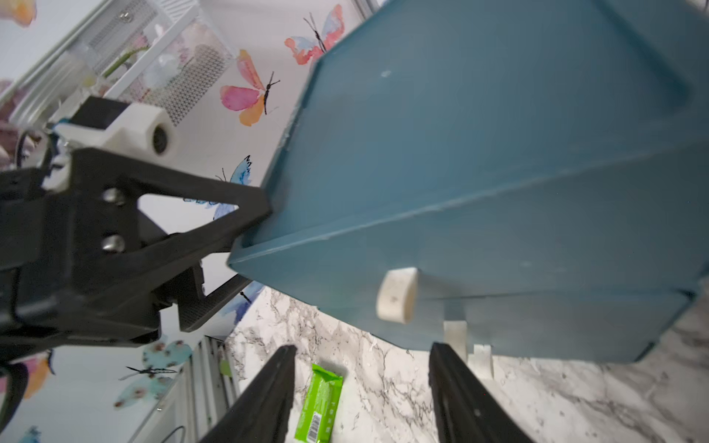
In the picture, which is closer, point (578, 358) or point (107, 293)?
point (107, 293)

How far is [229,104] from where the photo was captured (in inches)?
17.86

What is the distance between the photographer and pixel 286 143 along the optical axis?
0.578 feet

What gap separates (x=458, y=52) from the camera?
0.116 meters

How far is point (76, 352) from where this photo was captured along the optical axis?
42.2cm

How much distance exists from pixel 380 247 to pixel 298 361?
33.9cm

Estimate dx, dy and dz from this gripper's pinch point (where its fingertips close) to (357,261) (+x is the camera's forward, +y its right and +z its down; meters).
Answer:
(0.012, 0.000, -0.034)

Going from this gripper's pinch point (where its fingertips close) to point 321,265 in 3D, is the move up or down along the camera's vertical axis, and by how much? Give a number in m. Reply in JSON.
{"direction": "up", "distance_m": 0.031}

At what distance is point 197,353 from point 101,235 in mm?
558

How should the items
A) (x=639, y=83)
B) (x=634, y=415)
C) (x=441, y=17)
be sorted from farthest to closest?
(x=634, y=415) > (x=441, y=17) > (x=639, y=83)

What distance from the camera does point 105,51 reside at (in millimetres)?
318

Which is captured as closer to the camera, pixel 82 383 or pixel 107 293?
pixel 107 293

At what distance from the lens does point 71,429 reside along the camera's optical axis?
0.438 meters

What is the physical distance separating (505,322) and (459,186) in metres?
0.113

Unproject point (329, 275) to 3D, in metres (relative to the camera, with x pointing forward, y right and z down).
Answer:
(0.125, -0.013, 0.026)

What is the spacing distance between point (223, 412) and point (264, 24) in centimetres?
62.9

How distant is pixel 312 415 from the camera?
11.47 inches

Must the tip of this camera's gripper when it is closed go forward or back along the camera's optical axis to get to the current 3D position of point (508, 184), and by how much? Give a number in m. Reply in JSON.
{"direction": "back", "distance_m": 0.033}

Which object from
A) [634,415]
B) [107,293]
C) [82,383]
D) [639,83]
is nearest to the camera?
[639,83]

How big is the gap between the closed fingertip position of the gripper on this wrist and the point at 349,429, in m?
0.246

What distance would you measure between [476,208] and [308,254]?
0.229 feet

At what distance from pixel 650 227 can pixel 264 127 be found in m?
0.535

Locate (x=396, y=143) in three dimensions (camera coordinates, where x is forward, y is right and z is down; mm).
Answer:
(110, 18, -32)

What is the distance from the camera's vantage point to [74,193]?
0.091 metres

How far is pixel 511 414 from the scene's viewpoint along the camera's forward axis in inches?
8.09

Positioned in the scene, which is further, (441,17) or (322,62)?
(322,62)

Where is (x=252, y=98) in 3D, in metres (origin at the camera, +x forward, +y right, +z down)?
(0.472, -0.197, -0.216)
